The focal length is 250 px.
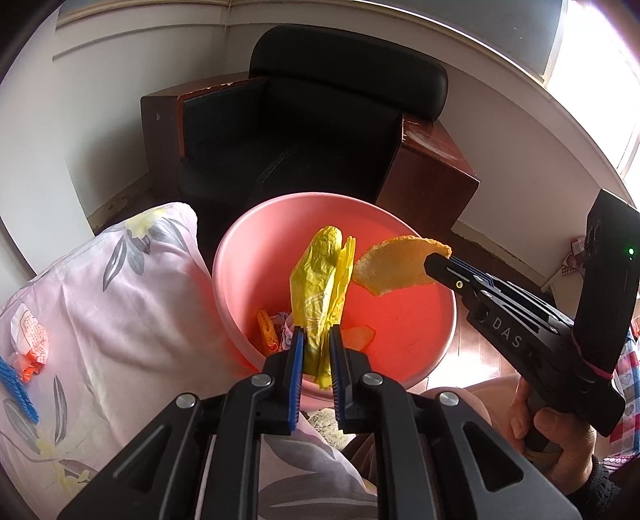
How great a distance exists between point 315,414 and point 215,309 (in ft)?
1.48

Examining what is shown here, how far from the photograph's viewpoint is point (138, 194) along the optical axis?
91.5 centimetres

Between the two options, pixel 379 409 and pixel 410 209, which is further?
pixel 410 209

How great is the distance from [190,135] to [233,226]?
1.834ft

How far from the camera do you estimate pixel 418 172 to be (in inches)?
16.37

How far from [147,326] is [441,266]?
0.23 meters

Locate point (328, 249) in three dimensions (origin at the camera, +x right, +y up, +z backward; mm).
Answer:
(6, 13, -144)

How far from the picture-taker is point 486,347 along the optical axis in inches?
31.44

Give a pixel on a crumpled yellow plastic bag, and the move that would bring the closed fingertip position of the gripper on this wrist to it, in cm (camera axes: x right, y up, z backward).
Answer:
(320, 288), offset (0.2, 2.6, 0.0)

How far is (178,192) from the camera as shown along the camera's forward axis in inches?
25.01

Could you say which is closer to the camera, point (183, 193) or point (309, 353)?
point (309, 353)

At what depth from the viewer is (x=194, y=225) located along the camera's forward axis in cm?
29.3

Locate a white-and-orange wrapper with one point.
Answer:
(28,340)

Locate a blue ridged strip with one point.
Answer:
(16, 392)

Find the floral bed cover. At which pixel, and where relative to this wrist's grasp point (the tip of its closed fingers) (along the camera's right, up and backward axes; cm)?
[120, 304], offset (-18.2, 0.4, -4.3)

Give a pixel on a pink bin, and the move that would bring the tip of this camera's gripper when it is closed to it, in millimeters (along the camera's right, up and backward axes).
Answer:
(240, 256), offset (-74, 49, -99)

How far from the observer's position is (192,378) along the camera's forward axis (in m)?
0.15

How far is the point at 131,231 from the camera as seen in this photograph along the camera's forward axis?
0.21 metres

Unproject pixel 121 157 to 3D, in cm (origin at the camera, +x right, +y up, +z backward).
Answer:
(-86.1, 50.1, -73.9)

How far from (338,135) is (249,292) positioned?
2.401 ft

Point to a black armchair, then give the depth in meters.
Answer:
(312,132), 0.803 meters

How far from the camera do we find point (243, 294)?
0.26 metres

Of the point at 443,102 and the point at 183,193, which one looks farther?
the point at 443,102
